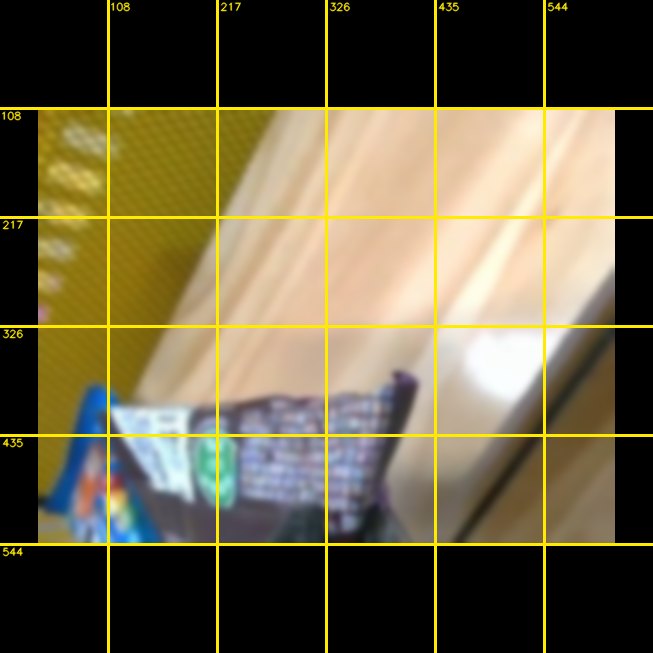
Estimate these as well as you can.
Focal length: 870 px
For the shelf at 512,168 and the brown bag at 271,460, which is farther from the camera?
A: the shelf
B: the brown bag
A: the shelf
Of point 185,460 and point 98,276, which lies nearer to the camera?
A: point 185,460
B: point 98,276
A: point 185,460
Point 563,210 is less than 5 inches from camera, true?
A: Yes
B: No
B: No
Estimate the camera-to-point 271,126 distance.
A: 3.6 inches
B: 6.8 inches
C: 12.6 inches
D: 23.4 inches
C: 12.6 inches
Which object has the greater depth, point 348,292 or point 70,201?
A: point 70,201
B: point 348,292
A: point 70,201
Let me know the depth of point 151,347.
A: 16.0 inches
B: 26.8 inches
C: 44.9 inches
A: 16.0 inches
